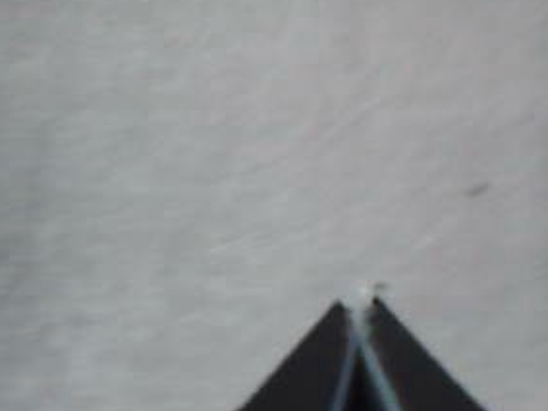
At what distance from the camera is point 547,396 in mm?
329

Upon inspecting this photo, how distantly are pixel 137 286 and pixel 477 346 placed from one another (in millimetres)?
140

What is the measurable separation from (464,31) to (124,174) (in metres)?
0.16

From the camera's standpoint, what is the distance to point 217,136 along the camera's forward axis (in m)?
0.39

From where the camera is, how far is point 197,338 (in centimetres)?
35.7

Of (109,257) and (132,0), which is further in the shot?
(132,0)

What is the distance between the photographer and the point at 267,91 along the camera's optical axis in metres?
0.39

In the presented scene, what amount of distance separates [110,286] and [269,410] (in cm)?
28.2

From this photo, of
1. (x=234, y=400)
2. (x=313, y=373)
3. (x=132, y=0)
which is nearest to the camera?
(x=313, y=373)

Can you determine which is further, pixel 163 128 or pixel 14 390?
pixel 163 128

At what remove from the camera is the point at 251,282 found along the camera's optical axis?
14.21 inches

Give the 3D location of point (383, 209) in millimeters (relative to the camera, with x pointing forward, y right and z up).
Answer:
(363, 46, -2)

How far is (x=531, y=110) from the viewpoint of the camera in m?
0.37

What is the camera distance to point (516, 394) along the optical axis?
331mm

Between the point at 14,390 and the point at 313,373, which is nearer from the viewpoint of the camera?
the point at 313,373

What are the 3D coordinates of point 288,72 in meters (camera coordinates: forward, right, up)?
(0.391, 0.006, 0.060)

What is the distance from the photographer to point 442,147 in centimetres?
36.8

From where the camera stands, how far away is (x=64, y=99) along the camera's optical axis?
1.317 ft

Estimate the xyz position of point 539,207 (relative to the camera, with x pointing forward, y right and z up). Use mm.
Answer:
(353, 110, -1)

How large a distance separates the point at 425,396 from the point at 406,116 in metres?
0.29

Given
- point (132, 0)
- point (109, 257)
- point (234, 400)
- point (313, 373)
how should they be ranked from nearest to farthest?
1. point (313, 373)
2. point (234, 400)
3. point (109, 257)
4. point (132, 0)

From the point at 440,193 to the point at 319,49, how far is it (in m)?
0.09

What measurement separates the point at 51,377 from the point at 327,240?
4.78 inches
